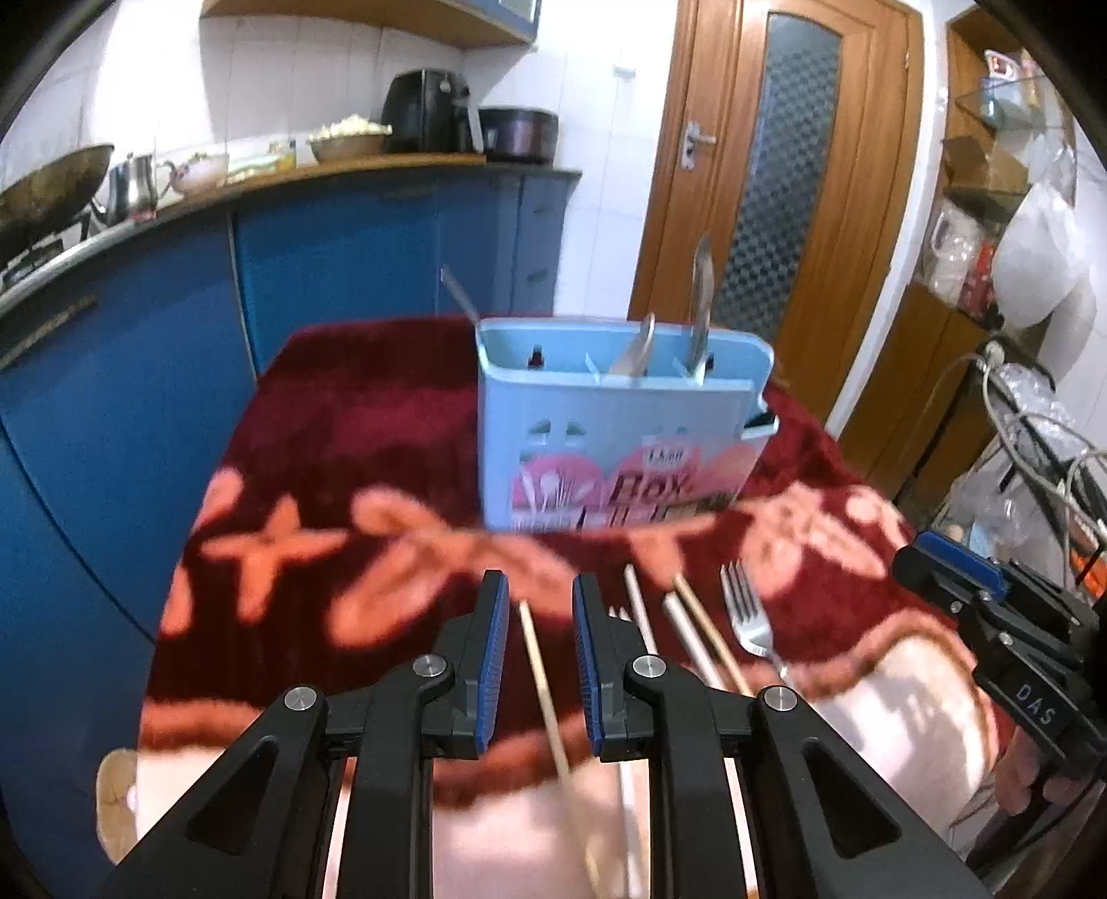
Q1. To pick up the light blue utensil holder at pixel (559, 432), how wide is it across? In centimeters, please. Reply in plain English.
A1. Side to side, the width of the light blue utensil holder at pixel (559, 432) is about 13 cm.

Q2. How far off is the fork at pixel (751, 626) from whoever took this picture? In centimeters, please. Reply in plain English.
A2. Looking through the camera, the fork at pixel (751, 626) is about 21 cm away.

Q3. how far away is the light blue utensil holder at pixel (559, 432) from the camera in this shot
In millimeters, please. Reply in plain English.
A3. The light blue utensil holder at pixel (559, 432) sits 212 mm from the camera.

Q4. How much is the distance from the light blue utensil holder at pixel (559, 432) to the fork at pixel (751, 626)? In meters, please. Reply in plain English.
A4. The light blue utensil holder at pixel (559, 432) and the fork at pixel (751, 626) are 0.15 m apart.

